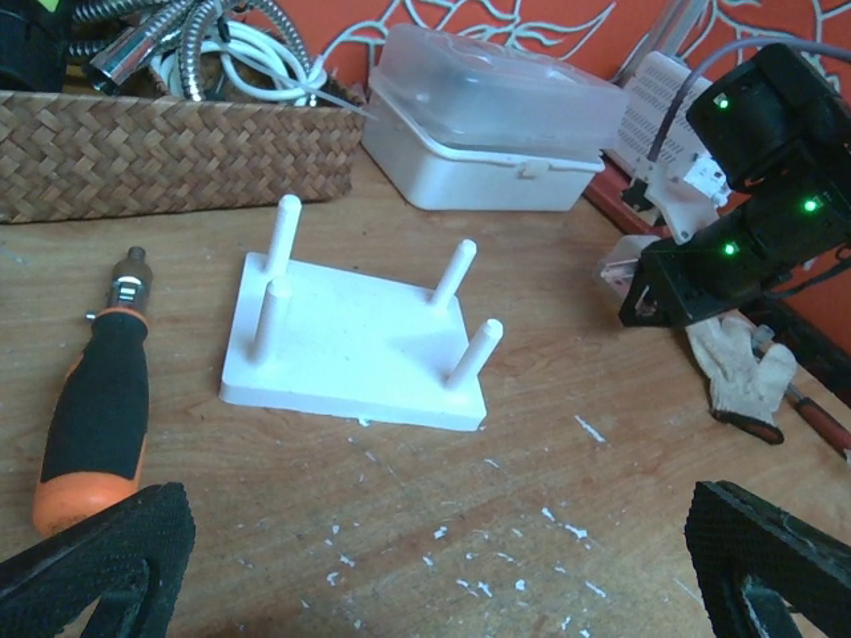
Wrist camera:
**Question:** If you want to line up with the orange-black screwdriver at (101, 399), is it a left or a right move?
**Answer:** Left, no doubt.

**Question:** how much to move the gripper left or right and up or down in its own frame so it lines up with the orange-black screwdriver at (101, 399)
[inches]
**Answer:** Move 5.8 inches to the left and 2.1 inches down.

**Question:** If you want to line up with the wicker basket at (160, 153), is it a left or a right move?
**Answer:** Left, no doubt.

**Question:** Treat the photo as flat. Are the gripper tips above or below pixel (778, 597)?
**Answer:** The gripper tips appear above pixel (778, 597) in the photo.

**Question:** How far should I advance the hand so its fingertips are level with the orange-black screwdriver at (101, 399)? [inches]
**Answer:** Roughly 4.5 inches.

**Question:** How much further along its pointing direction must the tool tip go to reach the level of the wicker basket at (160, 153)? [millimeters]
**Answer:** The wicker basket at (160, 153) is 274 millimeters ahead.

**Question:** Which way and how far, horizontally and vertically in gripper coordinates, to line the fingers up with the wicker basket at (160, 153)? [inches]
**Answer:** To center the wicker basket at (160, 153) on the tool axis, the gripper moves 7.1 inches to the left and 1.1 inches up.

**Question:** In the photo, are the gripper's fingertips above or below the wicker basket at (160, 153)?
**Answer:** In the photo, the gripper's fingertips are below the wicker basket at (160, 153).

